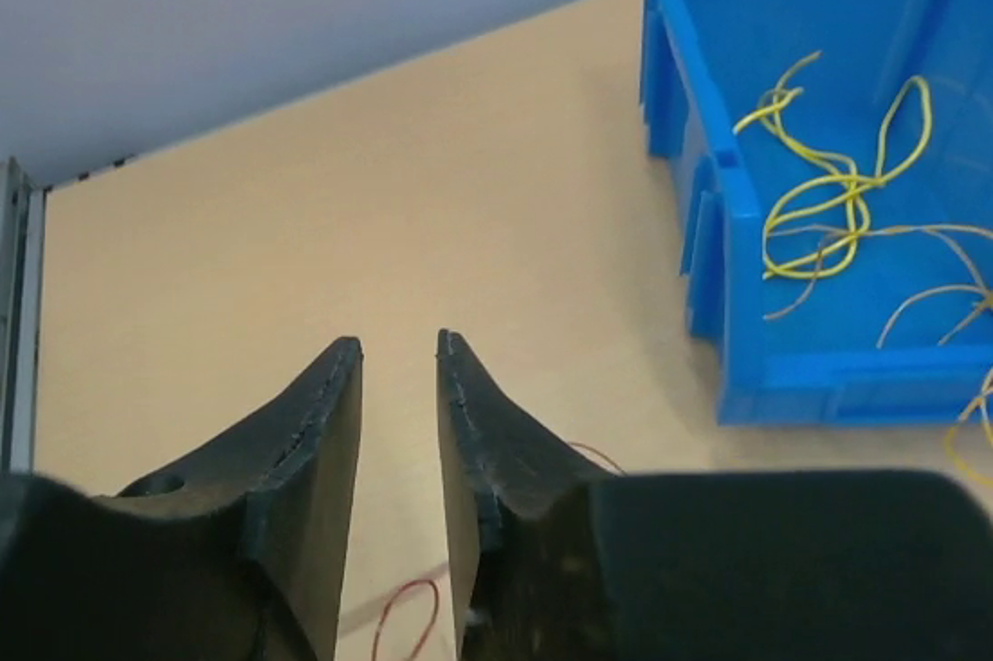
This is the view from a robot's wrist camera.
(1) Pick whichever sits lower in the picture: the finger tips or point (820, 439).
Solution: Point (820, 439).
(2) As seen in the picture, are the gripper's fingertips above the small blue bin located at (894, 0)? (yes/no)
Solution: No.
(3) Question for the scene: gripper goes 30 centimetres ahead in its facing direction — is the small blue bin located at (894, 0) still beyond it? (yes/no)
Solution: No.
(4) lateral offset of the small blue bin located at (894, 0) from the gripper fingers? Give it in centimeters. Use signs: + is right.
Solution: +25
